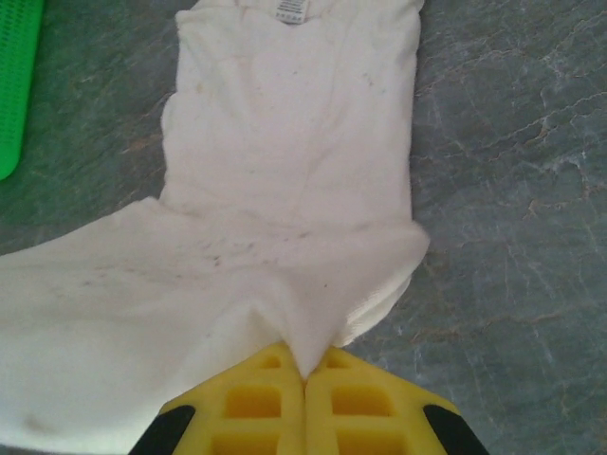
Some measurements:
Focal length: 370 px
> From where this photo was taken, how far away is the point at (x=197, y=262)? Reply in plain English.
I'd estimate 0.285 m.
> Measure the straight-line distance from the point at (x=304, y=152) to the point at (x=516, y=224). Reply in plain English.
0.160 m
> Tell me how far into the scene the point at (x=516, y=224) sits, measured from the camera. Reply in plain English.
0.240 m, roughly.
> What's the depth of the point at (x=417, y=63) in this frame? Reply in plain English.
I'd say 0.282 m.
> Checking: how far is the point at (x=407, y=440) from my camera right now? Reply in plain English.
Roughly 0.057 m.
